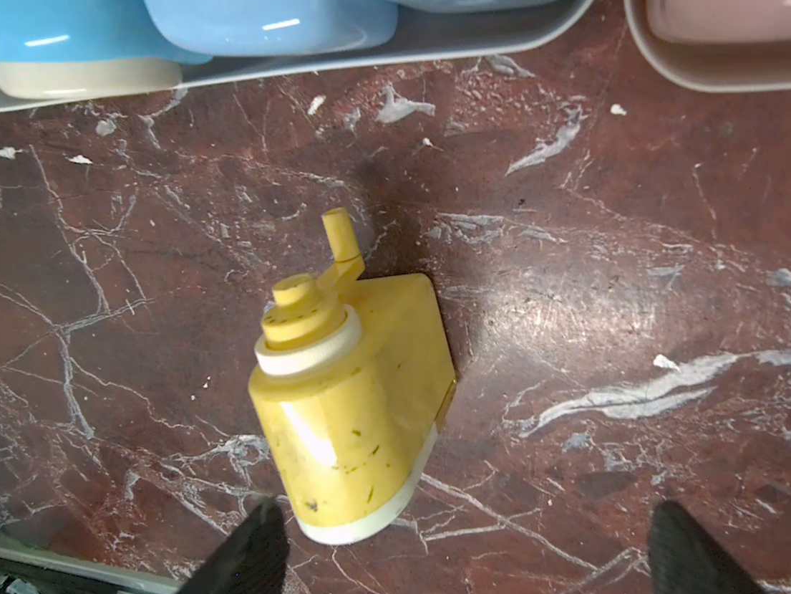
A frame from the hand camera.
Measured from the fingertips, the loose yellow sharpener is 7 centimeters away.
